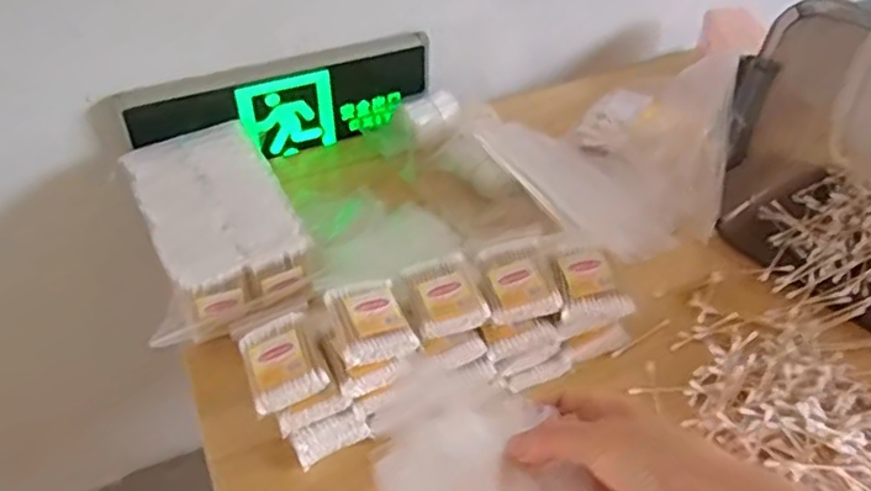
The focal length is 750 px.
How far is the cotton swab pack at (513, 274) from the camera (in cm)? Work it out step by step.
Edges: (505, 241), (529, 320)
Actual size ≈ 6.7 cm
Size in the image = √((529 - 505)² + (320 - 241)²) = 83 px
Distance = focal length · actual size / size in the image = 750 · 6.7 / 83 = 60.5 cm
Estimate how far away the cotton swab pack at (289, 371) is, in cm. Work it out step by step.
Edges: (264, 323), (299, 402)
Actual size ≈ 6.7 cm
Size in the image = √((299 - 264)² + (402 - 323)²) = 86 px
Distance = focal length · actual size / size in the image = 750 · 6.7 / 86 = 58.4 cm
